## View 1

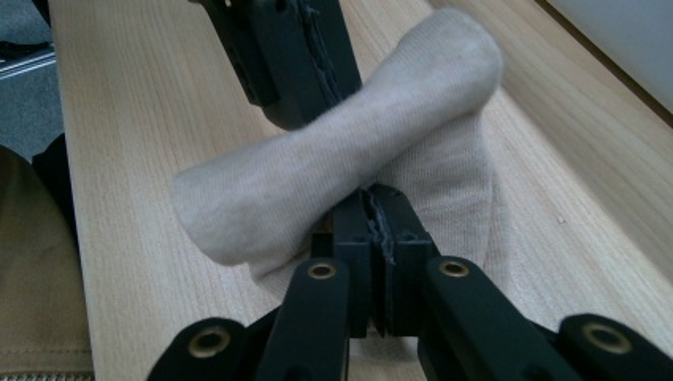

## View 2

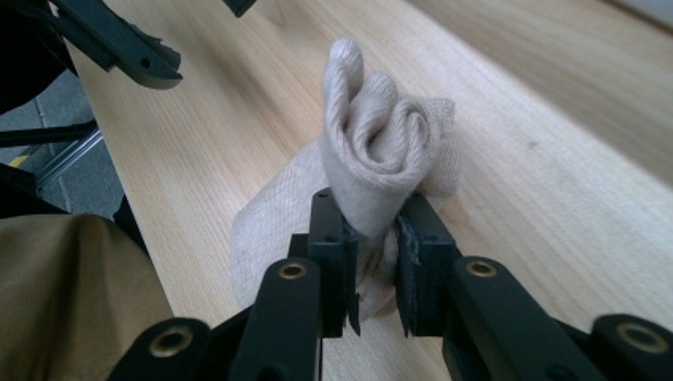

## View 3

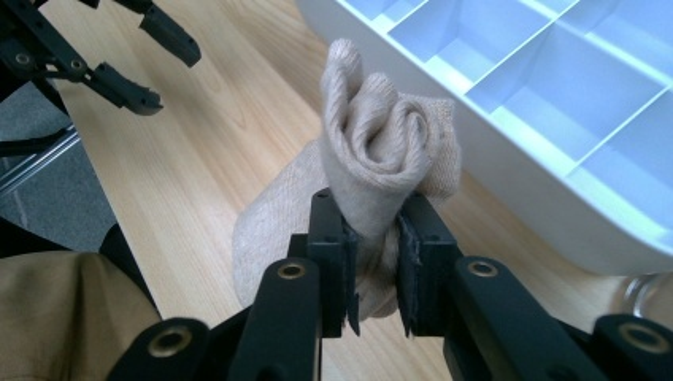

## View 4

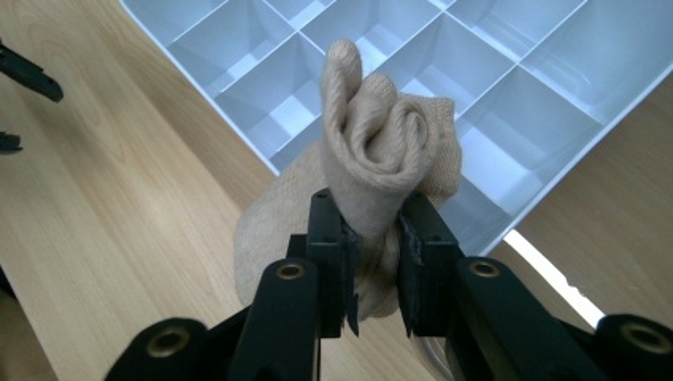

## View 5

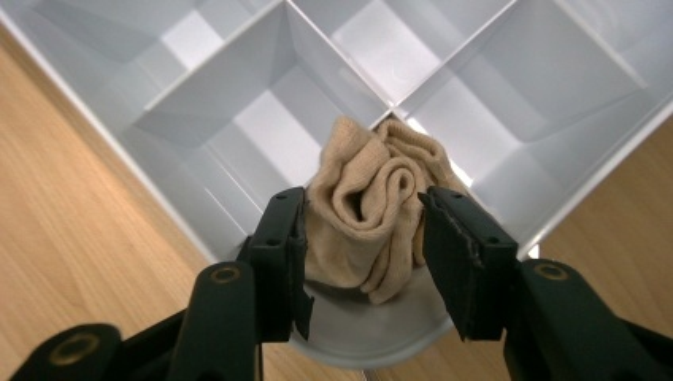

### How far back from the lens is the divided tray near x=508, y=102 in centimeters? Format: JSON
{"estimate_cm": 18.5}

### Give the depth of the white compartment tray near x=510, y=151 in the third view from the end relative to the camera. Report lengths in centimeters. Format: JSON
{"estimate_cm": 14.8}

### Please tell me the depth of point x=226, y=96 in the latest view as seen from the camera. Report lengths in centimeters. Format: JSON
{"estimate_cm": 16.0}

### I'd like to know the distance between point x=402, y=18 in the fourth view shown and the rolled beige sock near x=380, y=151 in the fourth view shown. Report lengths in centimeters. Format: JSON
{"estimate_cm": 23.7}

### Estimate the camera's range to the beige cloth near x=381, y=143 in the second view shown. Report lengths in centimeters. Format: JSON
{"estimate_cm": 7.7}

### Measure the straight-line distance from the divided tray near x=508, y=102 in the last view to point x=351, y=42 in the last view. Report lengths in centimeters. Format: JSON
{"estimate_cm": 9.1}

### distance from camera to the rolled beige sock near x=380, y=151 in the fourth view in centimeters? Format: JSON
{"estimate_cm": 7.7}

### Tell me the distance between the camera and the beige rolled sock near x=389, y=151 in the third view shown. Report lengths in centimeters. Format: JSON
{"estimate_cm": 7.4}

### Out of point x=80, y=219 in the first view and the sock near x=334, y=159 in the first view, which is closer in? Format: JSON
{"estimate": "sock near x=334, y=159 in the first view"}

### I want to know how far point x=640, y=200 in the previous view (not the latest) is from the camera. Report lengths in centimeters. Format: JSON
{"estimate_cm": 23.6}

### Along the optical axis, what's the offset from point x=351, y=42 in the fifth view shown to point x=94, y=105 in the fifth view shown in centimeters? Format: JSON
{"estimate_cm": -7.8}

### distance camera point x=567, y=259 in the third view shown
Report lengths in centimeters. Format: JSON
{"estimate_cm": 18.7}

